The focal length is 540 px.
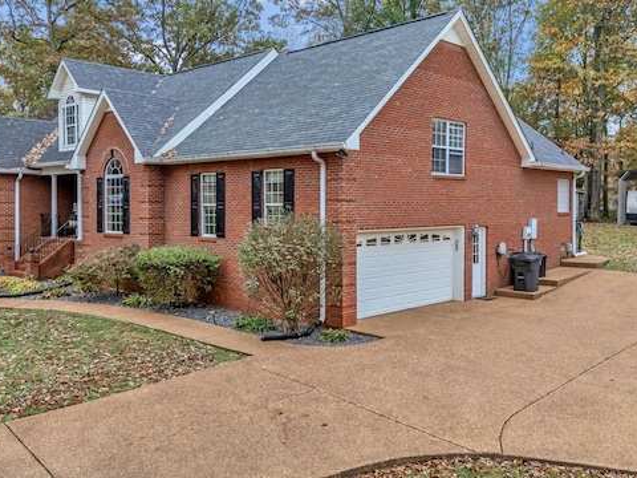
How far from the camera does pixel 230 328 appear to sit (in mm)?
10518

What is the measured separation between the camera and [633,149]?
3380 centimetres

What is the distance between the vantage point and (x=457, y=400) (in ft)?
22.4

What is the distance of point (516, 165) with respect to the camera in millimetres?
15328

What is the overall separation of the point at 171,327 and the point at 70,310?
321 cm

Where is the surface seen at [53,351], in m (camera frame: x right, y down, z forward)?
(-4.45, 1.89, 8.73)

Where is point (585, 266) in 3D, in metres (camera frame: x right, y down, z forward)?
(8.37, 0.86, 17.53)

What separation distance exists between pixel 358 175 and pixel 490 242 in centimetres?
543

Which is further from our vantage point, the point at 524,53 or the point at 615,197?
the point at 615,197

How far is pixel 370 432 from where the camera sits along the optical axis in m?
5.83

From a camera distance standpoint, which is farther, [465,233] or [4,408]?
[465,233]

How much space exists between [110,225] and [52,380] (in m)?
8.05

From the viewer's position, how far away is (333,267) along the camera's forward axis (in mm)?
10156

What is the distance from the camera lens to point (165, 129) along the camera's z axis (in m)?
14.4

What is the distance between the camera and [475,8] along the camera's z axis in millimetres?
31658

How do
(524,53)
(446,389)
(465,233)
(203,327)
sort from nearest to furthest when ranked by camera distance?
(446,389) → (203,327) → (465,233) → (524,53)

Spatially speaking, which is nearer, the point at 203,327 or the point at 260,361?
the point at 260,361

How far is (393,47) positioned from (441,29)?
1.10 m

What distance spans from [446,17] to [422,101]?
202 cm

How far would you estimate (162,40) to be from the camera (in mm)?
31117

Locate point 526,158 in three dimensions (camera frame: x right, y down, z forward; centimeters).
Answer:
(572, -222, 1531)

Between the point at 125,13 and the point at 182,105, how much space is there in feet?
58.5

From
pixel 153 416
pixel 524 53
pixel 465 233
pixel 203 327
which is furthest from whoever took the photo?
pixel 524 53
